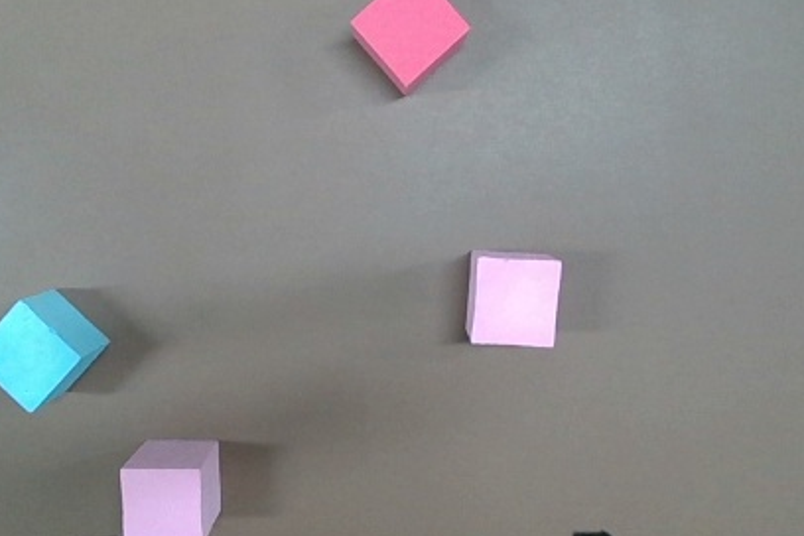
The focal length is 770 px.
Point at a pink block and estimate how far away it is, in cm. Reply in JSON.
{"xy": [170, 489], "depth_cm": 55.4}
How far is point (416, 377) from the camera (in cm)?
60.7
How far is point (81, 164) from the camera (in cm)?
59.1
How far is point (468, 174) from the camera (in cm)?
58.6
